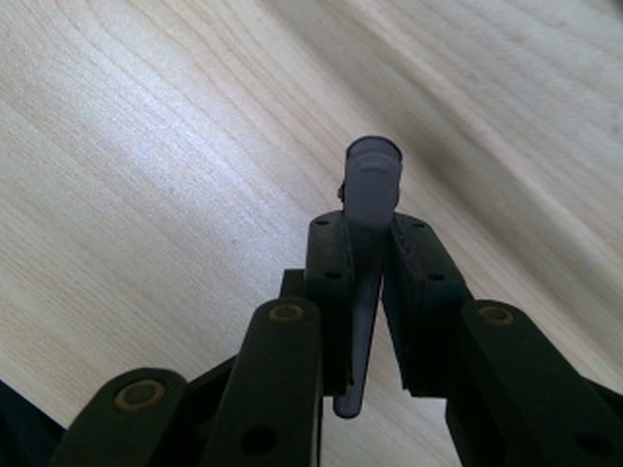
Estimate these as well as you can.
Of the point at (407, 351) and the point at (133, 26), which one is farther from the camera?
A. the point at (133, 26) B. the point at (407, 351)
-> A
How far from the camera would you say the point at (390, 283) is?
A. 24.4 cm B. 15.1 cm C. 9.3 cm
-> C
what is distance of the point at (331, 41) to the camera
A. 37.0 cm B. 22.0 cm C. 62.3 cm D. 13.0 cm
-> D
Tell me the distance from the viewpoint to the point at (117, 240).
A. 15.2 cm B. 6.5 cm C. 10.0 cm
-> A
